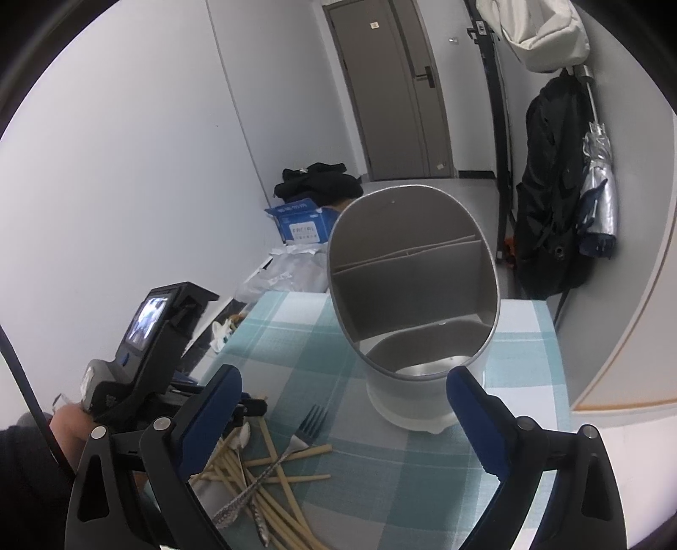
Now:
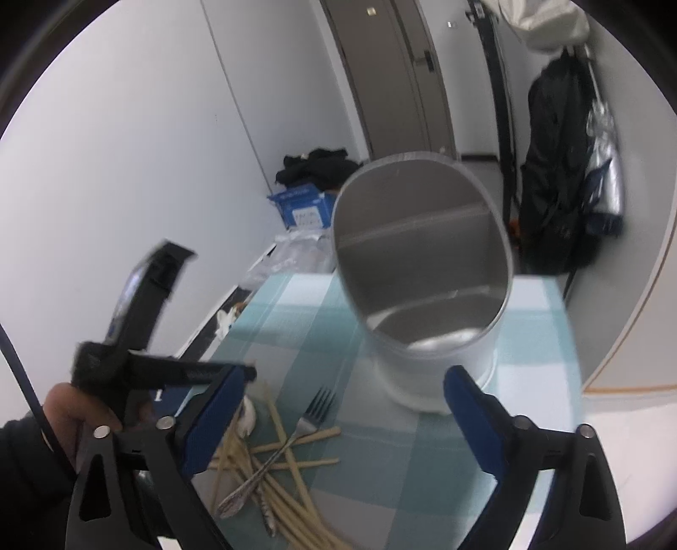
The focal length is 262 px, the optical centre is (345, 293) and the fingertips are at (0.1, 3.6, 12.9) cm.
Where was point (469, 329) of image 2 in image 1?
[458, 356]
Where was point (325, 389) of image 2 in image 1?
[317, 407]
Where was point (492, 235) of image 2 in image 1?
[483, 265]
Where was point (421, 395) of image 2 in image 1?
[411, 416]
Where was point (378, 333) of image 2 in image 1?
[370, 357]
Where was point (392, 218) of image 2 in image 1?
[387, 244]
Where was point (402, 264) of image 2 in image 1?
[395, 291]
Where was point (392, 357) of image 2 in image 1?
[383, 379]
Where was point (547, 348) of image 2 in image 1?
[536, 370]
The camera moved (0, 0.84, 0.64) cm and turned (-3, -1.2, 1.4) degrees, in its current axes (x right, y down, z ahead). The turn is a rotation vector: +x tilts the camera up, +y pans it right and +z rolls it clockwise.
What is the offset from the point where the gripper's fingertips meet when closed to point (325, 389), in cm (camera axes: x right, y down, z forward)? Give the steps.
In image 1: (317, 407)
Lens distortion: small
Corrected for the turn = (317, 407) rotated by (3, 1.2, -1.4) degrees = (326, 391)
Shift in y = 391 - 389 = 2 px, too small to triangulate
Depth ≈ 25.0 cm
Right of the camera ≈ -2.1 cm
Down from the camera ≈ 9.6 cm
From the fingertips = (right, down, depth) - fingertips = (-2.1, 9.6, 25.0) - (0.1, 3.6, 12.9) = (-2.2, 6.0, 12.1) cm
Between the fingers? no
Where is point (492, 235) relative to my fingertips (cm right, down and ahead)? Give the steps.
In image 1: (483, 265)
Lens distortion: too large to triangulate
Depth ≈ 15.0 cm
Right of the camera ≈ 9.7 cm
Down from the camera ≈ -3.8 cm
From the fingertips = (right, down, depth) - fingertips = (9.7, -3.8, 15.0) - (0.1, 3.6, 12.9) = (9.6, -7.4, 2.1) cm
Between the fingers? no
